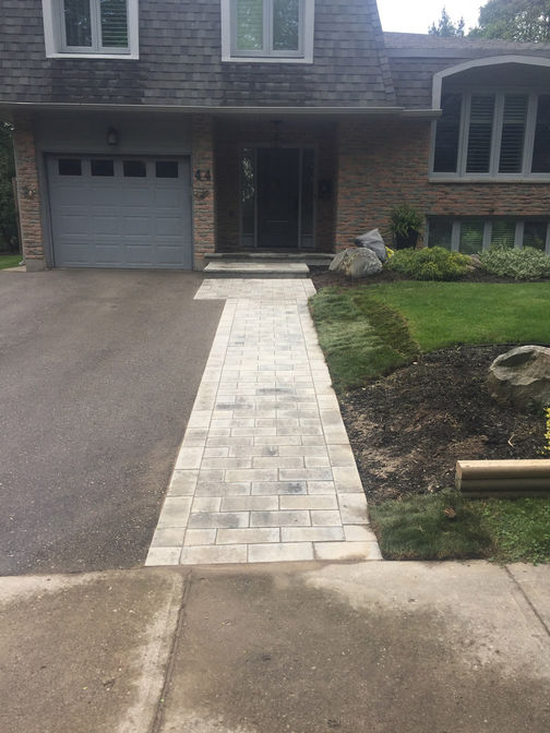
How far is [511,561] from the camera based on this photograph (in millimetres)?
3990

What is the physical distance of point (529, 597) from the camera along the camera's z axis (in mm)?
3635

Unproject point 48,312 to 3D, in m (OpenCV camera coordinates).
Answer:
(-3.98, -0.95, 11.31)

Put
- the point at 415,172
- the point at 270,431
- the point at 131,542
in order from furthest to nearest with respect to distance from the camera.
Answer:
the point at 415,172 > the point at 270,431 > the point at 131,542

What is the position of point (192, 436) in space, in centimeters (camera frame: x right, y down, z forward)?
(-77, 66, 604)

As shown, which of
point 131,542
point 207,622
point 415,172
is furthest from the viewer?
point 415,172

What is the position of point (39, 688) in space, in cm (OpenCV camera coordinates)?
(-110, 151, 300)

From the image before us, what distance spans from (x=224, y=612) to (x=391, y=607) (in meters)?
0.93

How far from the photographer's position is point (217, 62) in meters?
14.0

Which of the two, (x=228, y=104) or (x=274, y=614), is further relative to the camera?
(x=228, y=104)

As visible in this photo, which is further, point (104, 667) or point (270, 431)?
point (270, 431)

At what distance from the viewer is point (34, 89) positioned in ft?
45.0

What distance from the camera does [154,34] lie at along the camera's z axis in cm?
1393

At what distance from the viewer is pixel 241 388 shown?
739 cm

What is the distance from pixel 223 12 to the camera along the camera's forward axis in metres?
13.9

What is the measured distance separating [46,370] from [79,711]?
5.87 metres

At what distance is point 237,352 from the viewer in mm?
8867

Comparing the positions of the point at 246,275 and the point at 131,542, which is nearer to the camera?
the point at 131,542

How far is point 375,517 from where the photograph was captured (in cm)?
452

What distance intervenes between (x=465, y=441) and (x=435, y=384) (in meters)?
1.36

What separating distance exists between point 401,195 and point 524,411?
416 inches

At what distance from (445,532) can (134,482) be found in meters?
2.43

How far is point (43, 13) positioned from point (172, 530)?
1350 cm
